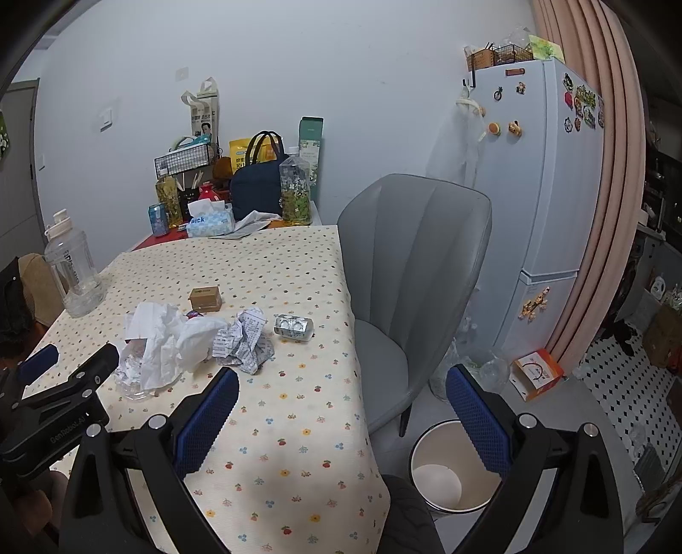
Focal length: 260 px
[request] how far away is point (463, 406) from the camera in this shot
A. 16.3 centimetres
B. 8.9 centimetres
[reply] B.
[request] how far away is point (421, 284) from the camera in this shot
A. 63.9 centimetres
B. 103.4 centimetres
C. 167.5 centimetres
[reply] A.
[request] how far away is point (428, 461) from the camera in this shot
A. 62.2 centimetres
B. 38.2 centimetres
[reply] A.
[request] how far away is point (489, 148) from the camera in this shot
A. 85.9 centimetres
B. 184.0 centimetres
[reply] A.
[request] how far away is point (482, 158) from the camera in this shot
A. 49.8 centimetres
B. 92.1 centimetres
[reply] B.
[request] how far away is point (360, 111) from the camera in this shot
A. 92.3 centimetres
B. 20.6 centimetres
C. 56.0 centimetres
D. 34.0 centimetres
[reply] A.
